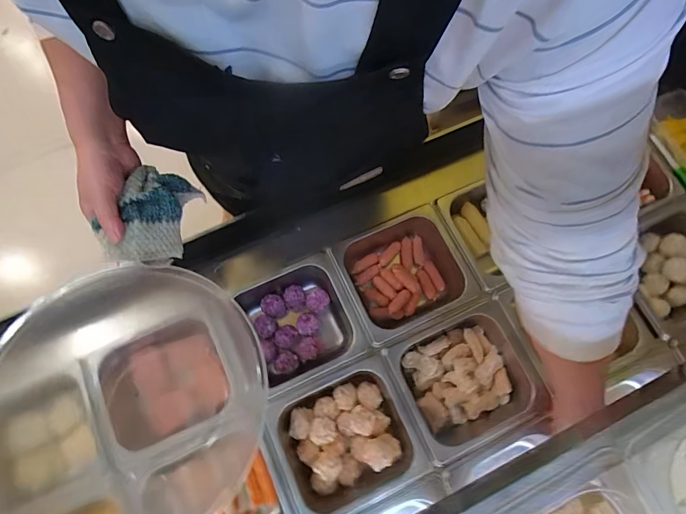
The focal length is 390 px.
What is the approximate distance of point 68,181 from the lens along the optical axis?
81.74 inches

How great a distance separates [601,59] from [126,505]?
0.630 meters

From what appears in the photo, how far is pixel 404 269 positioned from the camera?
60.5 centimetres

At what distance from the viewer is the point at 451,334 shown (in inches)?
22.86

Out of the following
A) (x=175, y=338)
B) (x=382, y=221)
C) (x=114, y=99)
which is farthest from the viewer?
(x=382, y=221)

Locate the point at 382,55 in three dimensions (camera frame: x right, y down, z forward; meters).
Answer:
(0.024, -0.122, 0.236)

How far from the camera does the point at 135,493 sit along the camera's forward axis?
478 mm

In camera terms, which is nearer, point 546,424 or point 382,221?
point 546,424

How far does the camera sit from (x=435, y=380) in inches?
21.81

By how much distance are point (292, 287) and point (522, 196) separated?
377mm

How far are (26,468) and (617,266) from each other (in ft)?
2.311

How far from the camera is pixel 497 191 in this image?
30.7 cm

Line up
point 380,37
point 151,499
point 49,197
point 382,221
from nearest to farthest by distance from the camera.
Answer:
point 380,37
point 151,499
point 382,221
point 49,197

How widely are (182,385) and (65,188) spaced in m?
2.031

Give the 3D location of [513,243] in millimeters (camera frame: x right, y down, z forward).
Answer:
(137, -11, 313)

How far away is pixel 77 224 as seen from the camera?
2011 millimetres

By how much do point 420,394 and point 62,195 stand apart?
222.0cm

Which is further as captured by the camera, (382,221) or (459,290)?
(382,221)

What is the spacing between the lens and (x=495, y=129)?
0.272 m

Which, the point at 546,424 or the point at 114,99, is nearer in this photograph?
the point at 114,99

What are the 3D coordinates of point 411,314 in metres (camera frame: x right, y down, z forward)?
(0.105, 0.089, 0.598)

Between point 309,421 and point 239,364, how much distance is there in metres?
0.126

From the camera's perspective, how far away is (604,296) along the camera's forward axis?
0.991 feet
